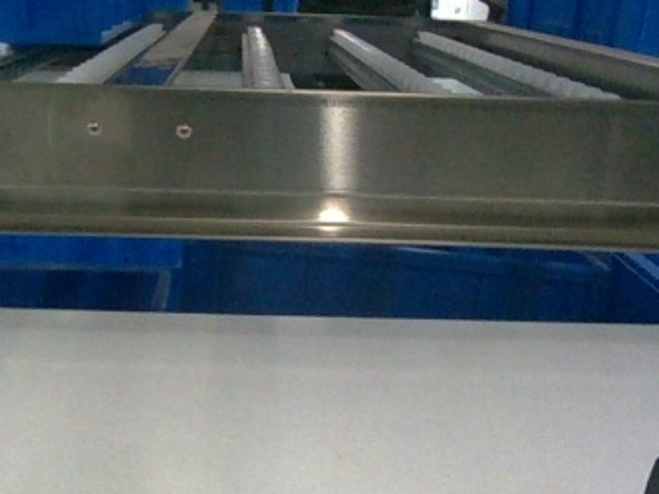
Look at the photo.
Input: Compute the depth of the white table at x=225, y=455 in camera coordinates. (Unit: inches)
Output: Roughly 18.6 inches.
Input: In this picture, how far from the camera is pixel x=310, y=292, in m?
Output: Roughly 0.895 meters.
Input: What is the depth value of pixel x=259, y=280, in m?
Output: Roughly 0.885 meters.
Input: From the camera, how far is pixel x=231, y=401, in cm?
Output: Roughly 51.9 centimeters.
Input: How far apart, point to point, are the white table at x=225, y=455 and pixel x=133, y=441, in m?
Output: Roughly 0.057 meters.
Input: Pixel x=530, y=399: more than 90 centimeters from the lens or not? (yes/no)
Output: No.
